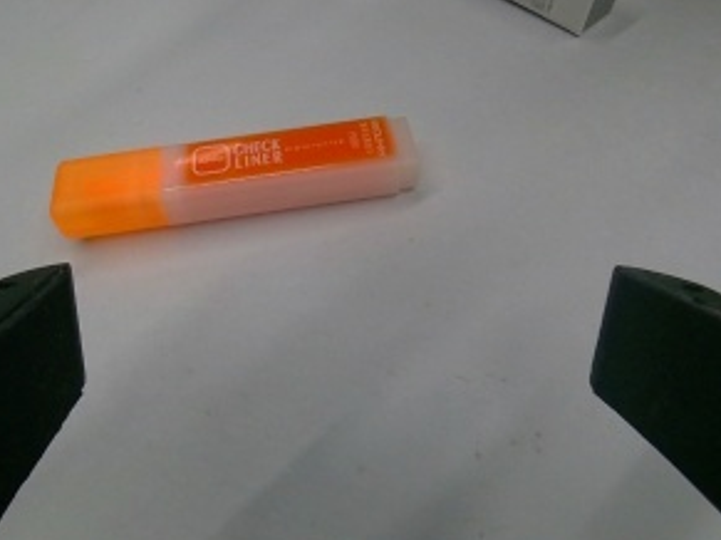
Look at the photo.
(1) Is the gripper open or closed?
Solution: It's open.
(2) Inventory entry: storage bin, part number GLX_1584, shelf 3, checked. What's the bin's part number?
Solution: GLX_1584
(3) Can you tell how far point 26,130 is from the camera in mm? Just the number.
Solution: 205
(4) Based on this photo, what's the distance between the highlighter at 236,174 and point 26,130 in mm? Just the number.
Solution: 108
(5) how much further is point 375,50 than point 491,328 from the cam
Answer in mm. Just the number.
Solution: 63
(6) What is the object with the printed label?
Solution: It is an orange highlighter pen.
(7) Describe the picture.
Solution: An orange Check Liner highlighter lies on a pale surface beyond two dark gripper fingers, with the corner of a grey box-like object at the top edge.
